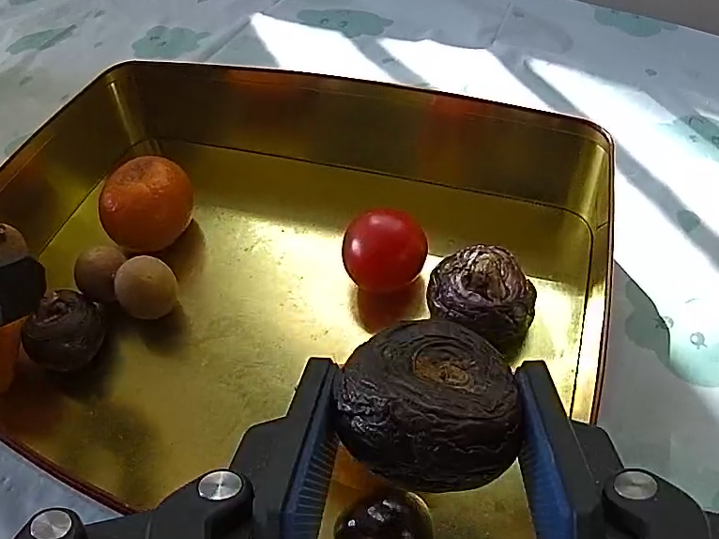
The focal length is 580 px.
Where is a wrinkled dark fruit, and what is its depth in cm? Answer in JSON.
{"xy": [426, 397], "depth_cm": 10.3}
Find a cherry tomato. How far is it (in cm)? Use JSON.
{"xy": [384, 249], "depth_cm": 20.1}
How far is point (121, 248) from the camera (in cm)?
22.3
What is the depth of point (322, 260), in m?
0.228
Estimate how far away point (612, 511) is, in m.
0.072
